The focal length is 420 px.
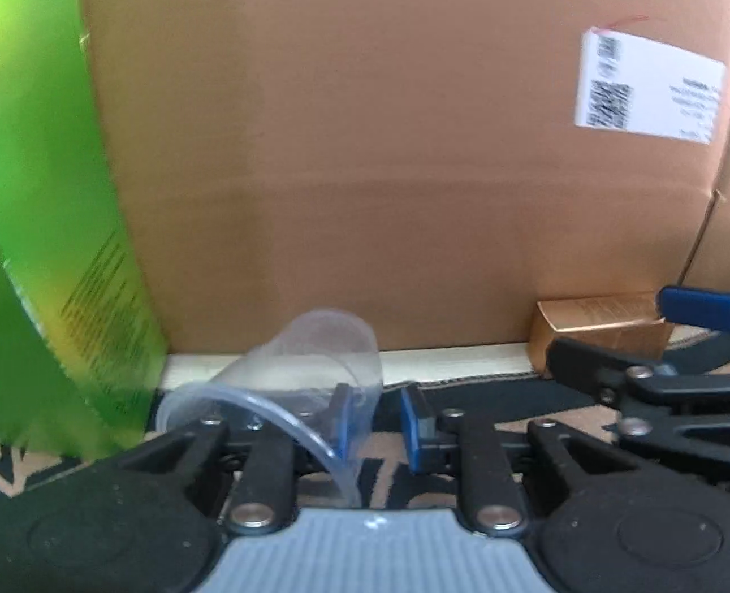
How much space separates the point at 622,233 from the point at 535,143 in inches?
3.36

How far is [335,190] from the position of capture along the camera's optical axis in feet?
0.637

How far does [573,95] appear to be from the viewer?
167 millimetres

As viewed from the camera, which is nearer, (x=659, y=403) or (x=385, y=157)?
(x=659, y=403)

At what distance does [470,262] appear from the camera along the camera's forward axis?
22.3 cm

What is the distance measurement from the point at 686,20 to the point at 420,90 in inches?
6.17

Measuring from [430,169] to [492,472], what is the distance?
0.149m

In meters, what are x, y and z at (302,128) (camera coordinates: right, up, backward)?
(-0.028, 0.074, -0.175)

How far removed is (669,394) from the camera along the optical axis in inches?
3.63

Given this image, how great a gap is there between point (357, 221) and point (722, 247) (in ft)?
0.882

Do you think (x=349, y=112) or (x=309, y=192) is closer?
(x=349, y=112)

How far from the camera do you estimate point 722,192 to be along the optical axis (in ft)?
0.657

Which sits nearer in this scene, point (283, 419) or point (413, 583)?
point (413, 583)

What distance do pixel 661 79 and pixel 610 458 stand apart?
19.9cm

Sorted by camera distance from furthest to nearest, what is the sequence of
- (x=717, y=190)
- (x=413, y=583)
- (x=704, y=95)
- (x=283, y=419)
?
1. (x=717, y=190)
2. (x=704, y=95)
3. (x=283, y=419)
4. (x=413, y=583)

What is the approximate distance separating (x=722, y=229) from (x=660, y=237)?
0.068 m

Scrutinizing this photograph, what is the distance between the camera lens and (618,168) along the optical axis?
190 mm

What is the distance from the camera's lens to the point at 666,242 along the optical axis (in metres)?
0.221

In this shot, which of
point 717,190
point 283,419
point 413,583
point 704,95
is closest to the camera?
point 413,583

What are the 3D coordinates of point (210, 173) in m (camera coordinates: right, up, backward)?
(-0.074, 0.058, -0.186)

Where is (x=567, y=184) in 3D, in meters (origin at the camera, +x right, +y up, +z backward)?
(0.105, 0.058, -0.196)

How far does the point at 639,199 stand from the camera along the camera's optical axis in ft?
0.662

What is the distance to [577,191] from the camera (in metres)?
0.198
